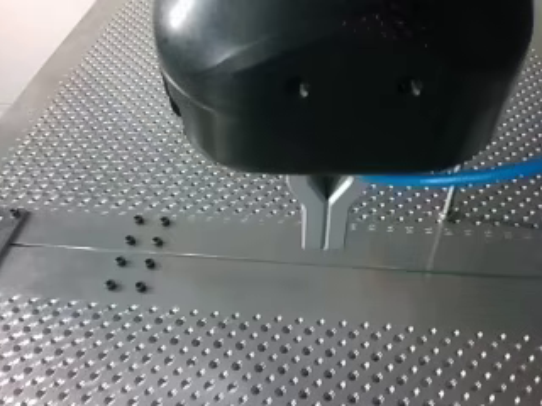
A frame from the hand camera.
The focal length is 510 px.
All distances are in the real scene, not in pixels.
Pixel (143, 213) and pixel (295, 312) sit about 0.216 meters from each other.
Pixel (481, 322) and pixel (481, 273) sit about 0.058 meters from each other.
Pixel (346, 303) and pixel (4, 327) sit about 0.321 meters from each other.
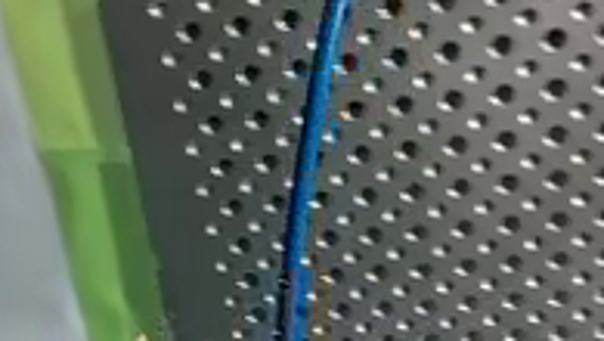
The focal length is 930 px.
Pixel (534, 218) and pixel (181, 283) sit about 0.164 meters from each other.
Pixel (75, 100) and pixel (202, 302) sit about 0.112 meters from each other.
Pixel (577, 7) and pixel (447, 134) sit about 0.069 meters from each other.
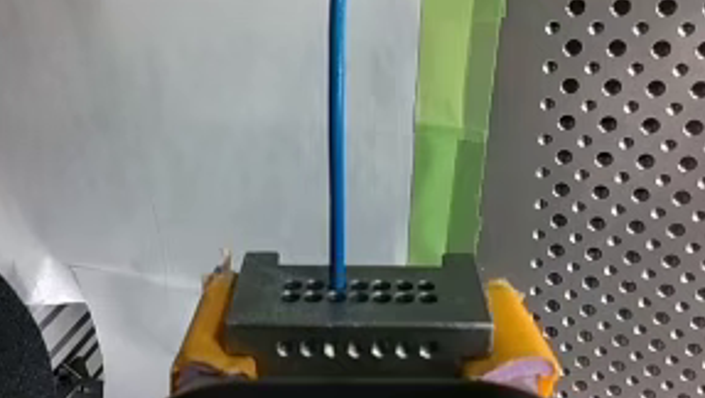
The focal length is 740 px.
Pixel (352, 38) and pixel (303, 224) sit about 0.134 meters from each other.
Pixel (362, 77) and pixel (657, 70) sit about 0.149 meters from each other.
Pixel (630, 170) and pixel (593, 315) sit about 0.099 meters from each other.
